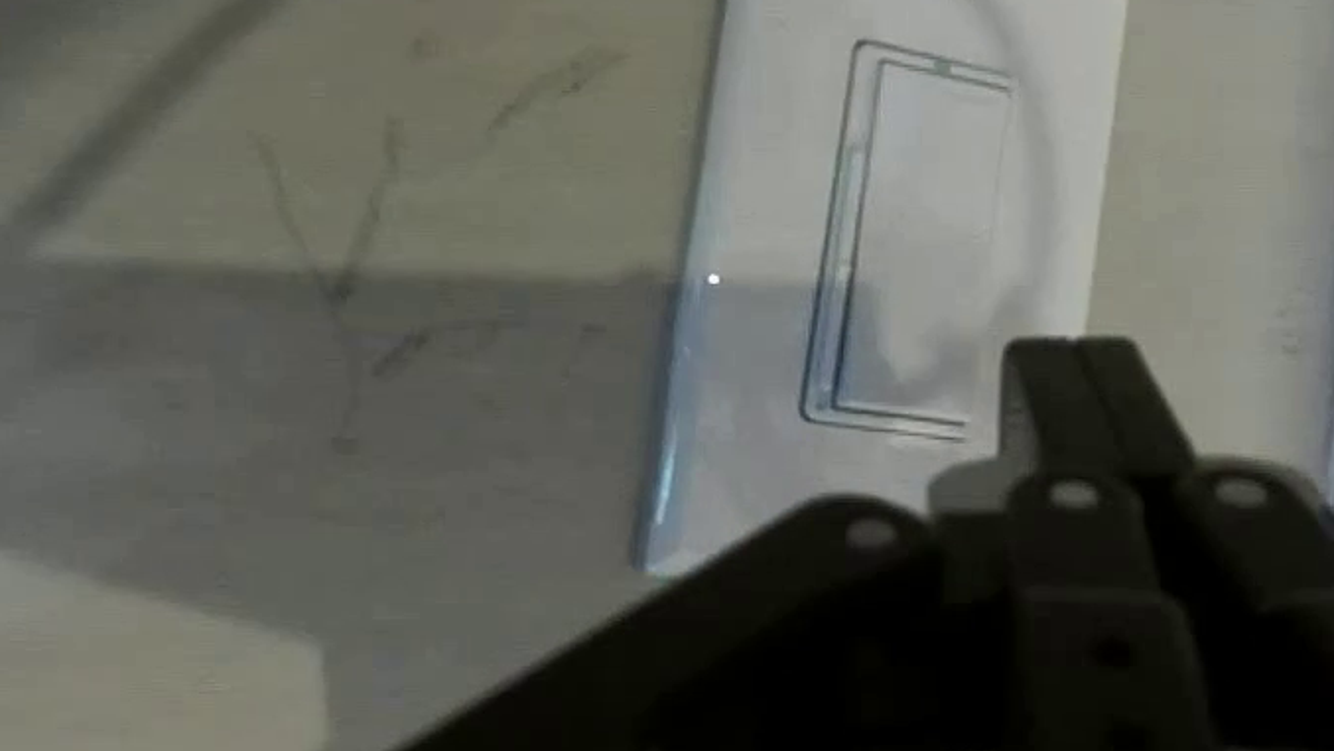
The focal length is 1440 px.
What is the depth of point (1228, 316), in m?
0.290
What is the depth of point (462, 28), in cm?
22.8
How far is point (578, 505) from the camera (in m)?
0.235
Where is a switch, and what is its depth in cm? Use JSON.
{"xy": [905, 290], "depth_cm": 25.4}
